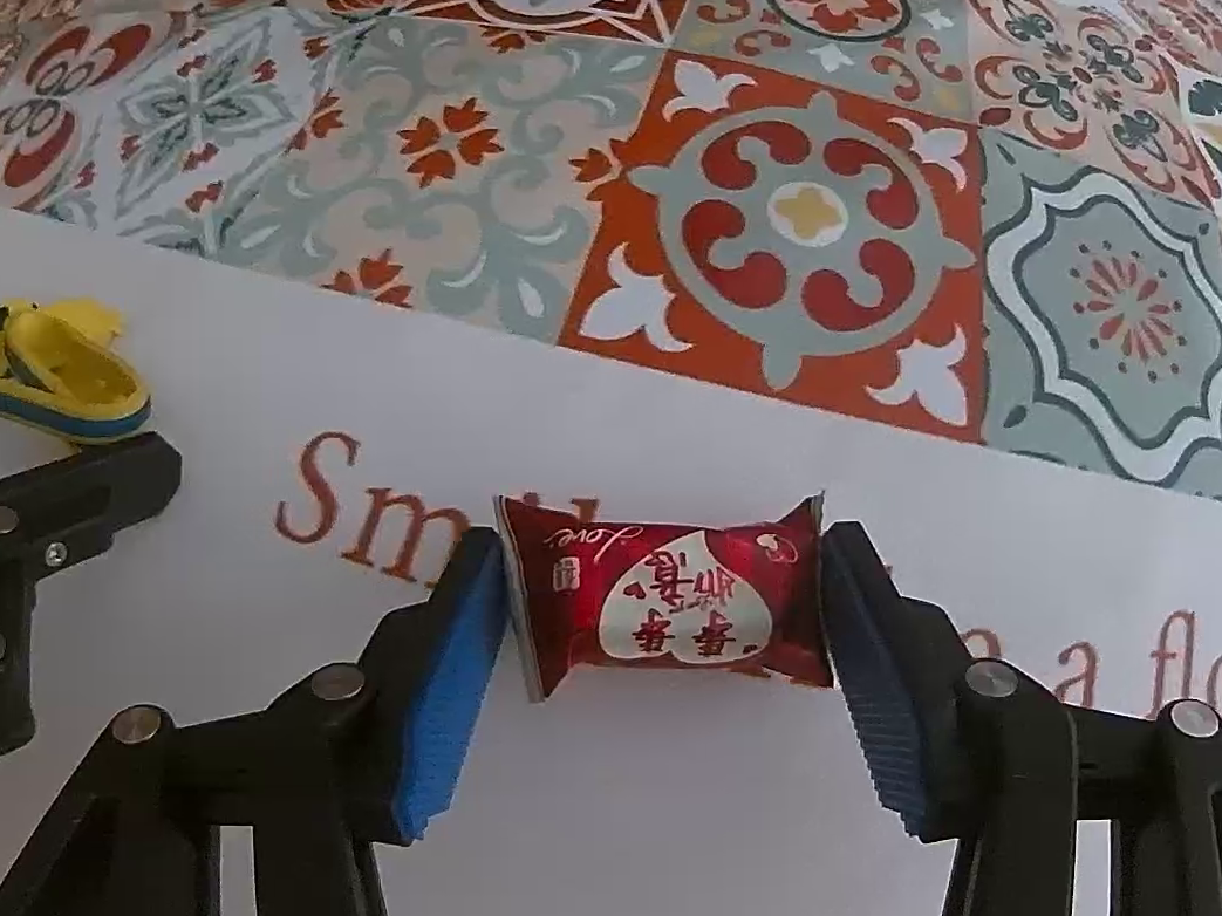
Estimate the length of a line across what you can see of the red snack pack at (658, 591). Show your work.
Physical size ≈ 4.9 cm
Edge pixels: (512, 599), (816, 584)
Apparent size = √((816 − 512)² + (599 − 584)²) = 304 px
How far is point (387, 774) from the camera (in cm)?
6.4
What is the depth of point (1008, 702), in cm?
6.9
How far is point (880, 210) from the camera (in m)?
0.170
